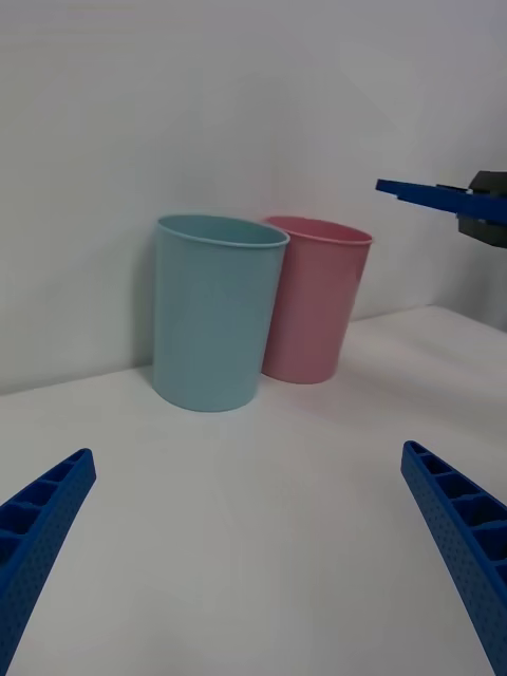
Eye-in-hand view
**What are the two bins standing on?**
A white surface

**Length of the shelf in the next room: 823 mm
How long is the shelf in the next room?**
The shelf in the next room is 823 mm long.

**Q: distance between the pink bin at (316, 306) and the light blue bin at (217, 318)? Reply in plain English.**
Straight-line distance, the pink bin at (316, 306) to the light blue bin at (217, 318): 16.2 cm.

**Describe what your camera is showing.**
Two open-topped bins, one light blue and one pink, stand side by side on a white surface against a pale wall, with blue gripper fingers in the foreground and part of another blue and dark object at the right.

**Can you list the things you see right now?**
I see a light blue bin, a pink bin, a white surface, a pale wall, my blue gripper fingers, and a blue and dark object at the right edge.

